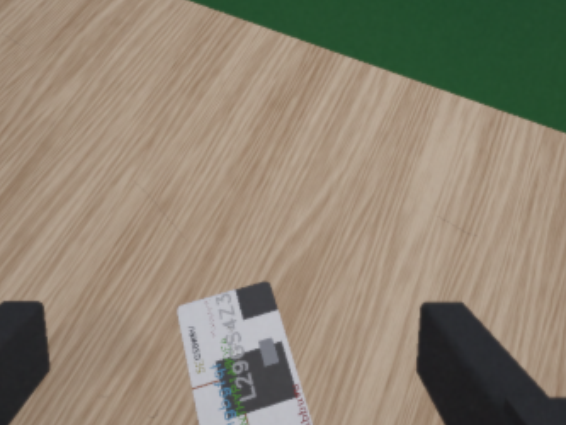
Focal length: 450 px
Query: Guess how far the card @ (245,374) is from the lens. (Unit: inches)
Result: 9.5 inches
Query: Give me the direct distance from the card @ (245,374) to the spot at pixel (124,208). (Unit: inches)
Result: 4.8 inches
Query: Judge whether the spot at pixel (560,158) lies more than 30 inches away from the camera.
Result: Nope
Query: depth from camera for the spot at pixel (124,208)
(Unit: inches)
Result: 10.8 inches
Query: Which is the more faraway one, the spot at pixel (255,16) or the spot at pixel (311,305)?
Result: The spot at pixel (255,16)
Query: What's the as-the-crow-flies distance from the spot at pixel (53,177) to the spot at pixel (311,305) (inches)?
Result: 7.2 inches
